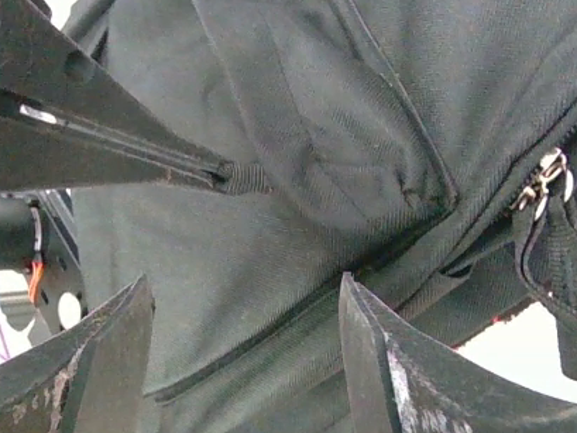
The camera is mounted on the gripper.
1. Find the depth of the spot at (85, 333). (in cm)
10.6 centimetres
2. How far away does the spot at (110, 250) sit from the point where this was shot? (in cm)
30.8 centimetres
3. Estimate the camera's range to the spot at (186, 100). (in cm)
26.5 centimetres
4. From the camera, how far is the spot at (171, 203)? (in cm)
26.0 centimetres
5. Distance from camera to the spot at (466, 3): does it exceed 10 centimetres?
yes
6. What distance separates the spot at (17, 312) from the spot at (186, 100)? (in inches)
13.2 inches
